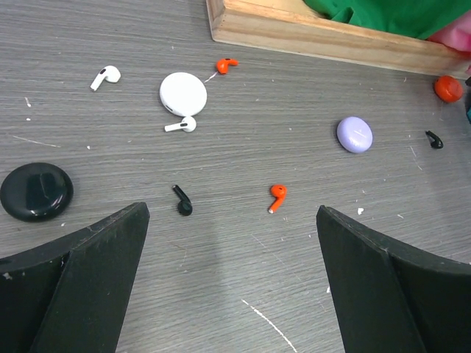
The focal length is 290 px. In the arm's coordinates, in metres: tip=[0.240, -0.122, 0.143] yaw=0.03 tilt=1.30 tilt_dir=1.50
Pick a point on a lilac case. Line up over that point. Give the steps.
Lilac case: at (355, 134)
Going straight down, the gripper lands at: (184, 248)
Error right in the picture ≈ 0.198 m
Error up in the picture ≈ 0.149 m
Picture right, in the arm's axes = (cos(yaw), sin(yaw)) = (cos(0.03), sin(0.03)) = (1.000, 0.030)
Picture up, in the arm's axes = (-sin(yaw), cos(yaw)) = (-0.030, 1.000)
Move = error right × picture right + error up × picture up = 0.198 × (1.000, 0.030) + 0.149 × (-0.030, 1.000) = (0.194, 0.155) m
New position = tip + move = (0.240, -0.122) + (0.194, 0.155) = (0.434, 0.033) m
Distance to move = √(0.194² + 0.155²) = 0.248 m
Lined up already (within 0.02 m)? 0.248 ≥ 0.02, so no
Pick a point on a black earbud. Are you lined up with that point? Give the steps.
Black earbud: at (182, 202)
Going straight down, the gripper lands at: (184, 248)
Error right in the picture ≈ -0.007 m
Error up in the picture ≈ 0.039 m
Picture right, in the arm's axes = (cos(yaw), sin(yaw)) = (cos(0.03), sin(0.03)) = (1.000, 0.030)
Picture up, in the arm's axes = (-sin(yaw), cos(yaw)) = (-0.030, 1.000)
Move = error right × picture right + error up × picture up = -0.007 × (1.000, 0.030) + 0.039 × (-0.030, 1.000) = (-0.008, 0.039) m
New position = tip + move = (0.240, -0.122) + (-0.008, 0.039) = (0.232, -0.083) m
Distance to move = √((-0.008)² + 0.039²) = 0.040 m
Lined up (within 0.02 m)? 0.040 ≥ 0.02, so no
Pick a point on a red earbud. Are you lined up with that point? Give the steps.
Red earbud: at (277, 195)
Going straight down, the gripper lands at: (184, 248)
Error right in the picture ≈ 0.094 m
Error up in the picture ≈ 0.060 m
Picture right, in the arm's axes = (cos(yaw), sin(yaw)) = (cos(0.03), sin(0.03)) = (1.000, 0.030)
Picture up, in the arm's axes = (-sin(yaw), cos(yaw)) = (-0.030, 1.000)
Move = error right × picture right + error up × picture up = 0.094 × (1.000, 0.030) + 0.060 × (-0.030, 1.000) = (0.092, 0.063) m
New position = tip + move = (0.240, -0.122) + (0.092, 0.063) = (0.332, -0.059) m
Distance to move = √(0.092² + 0.063²) = 0.112 m
Lined up (within 0.02 m)? 0.112 ≥ 0.02, so no
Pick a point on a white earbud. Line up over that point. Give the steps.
White earbud: at (181, 125)
Going straight down, the gripper lands at: (184, 248)
Error right in the picture ≈ -0.015 m
Error up in the picture ≈ 0.121 m
Picture right, in the arm's axes = (cos(yaw), sin(yaw)) = (cos(0.03), sin(0.03)) = (1.000, 0.030)
Picture up, in the arm's axes = (-sin(yaw), cos(yaw)) = (-0.030, 1.000)
Move = error right × picture right + error up × picture up = -0.015 × (1.000, 0.030) + 0.121 × (-0.030, 1.000) = (-0.019, 0.121) m
New position = tip + move = (0.240, -0.122) + (-0.019, 0.121) = (0.221, -0.001) m
Distance to move = √((-0.019)² + 0.121²) = 0.122 m
Lined up already (within 0.02 m)? 0.122 ≥ 0.02, so no
